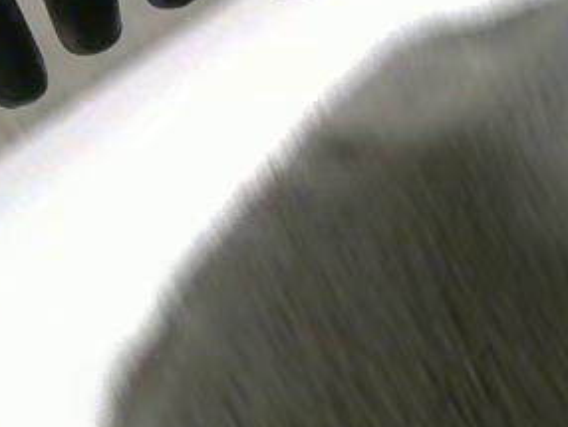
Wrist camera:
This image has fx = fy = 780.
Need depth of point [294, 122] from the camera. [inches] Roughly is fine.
Measured from the camera, point [294, 122] is 15 in away.
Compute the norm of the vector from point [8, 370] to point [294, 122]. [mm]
Point [294, 122] lies at a distance from point [8, 370] of about 168 mm.
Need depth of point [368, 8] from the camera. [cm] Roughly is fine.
In camera coordinates, point [368, 8] has a depth of 47 cm.
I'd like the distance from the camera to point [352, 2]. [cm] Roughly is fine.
The camera sees point [352, 2] at a depth of 50 cm.
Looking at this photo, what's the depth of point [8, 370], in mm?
The camera sees point [8, 370] at a depth of 303 mm.
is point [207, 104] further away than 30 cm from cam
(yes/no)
Yes.
